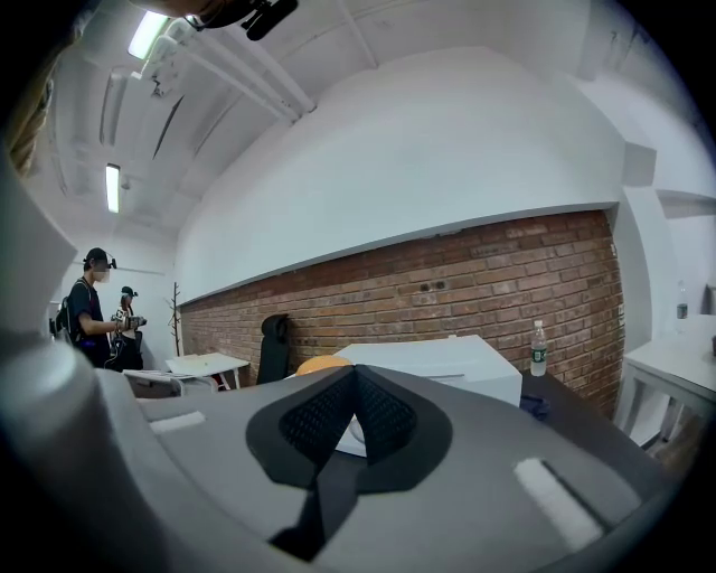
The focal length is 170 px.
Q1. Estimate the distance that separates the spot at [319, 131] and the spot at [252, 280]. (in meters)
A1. ~1.240 meters

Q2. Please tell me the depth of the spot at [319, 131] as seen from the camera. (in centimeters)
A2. ~98.1 centimeters

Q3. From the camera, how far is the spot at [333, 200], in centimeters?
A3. ~85.7 centimeters

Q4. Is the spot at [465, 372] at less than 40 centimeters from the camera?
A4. yes

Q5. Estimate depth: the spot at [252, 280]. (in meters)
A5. ~1.183 meters

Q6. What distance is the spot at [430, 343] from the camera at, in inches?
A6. ~20.7 inches

